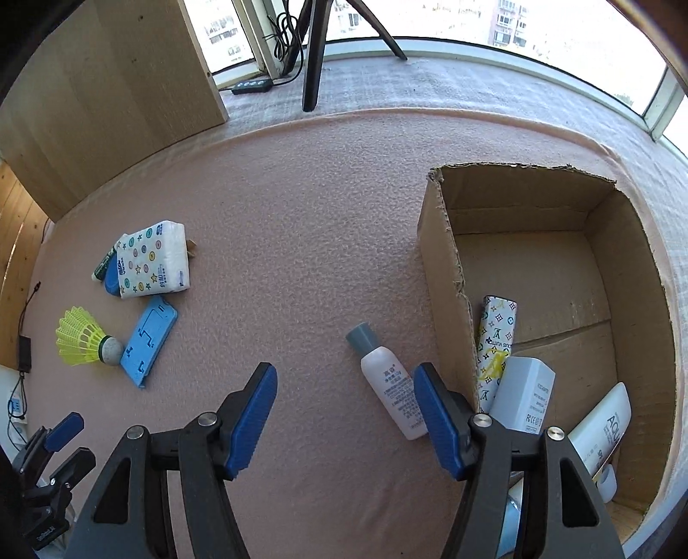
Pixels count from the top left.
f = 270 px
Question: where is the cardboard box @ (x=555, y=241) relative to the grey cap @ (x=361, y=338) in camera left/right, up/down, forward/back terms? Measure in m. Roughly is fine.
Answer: 0.15 m right / 0.07 m up / 0.01 m forward

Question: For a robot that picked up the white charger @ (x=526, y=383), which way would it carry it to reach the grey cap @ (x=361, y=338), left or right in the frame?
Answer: left

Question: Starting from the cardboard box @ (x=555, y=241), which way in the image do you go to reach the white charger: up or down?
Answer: down

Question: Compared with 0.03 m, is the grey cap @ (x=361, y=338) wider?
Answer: no

